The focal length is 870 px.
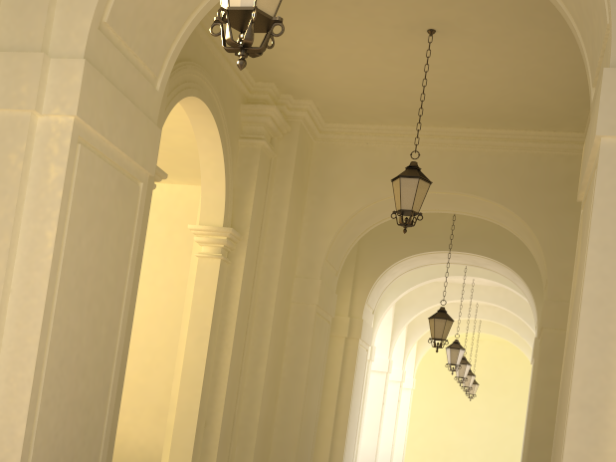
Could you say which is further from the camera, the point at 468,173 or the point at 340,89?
the point at 468,173

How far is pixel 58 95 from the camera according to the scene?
21.3 ft

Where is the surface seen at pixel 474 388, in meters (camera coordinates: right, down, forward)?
(6.17, 5.85, 32.34)

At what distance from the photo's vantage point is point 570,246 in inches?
545

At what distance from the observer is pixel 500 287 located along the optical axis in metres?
27.4

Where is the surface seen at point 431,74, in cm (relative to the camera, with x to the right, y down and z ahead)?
(168, -211, 1260)

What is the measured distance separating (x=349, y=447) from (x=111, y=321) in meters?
12.5

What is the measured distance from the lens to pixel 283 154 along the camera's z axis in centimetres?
1418

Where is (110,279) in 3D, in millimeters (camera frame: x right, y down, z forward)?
(-1631, 394, 7150)

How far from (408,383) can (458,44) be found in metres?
24.7

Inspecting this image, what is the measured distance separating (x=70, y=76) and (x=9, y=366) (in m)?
2.16

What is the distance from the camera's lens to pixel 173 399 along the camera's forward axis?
12.8 meters

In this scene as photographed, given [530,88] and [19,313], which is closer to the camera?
[19,313]

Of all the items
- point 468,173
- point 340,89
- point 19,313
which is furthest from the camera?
point 468,173

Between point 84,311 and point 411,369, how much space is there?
1148 inches

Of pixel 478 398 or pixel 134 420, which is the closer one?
pixel 134 420

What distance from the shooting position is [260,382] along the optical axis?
43.8 feet

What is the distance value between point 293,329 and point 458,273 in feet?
34.0

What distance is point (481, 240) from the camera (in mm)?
18701

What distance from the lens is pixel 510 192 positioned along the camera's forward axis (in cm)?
1425

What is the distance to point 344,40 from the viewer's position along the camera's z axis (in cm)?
1189

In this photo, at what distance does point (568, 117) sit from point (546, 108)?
0.48 m

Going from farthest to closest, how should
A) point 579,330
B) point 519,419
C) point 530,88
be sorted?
point 519,419, point 530,88, point 579,330
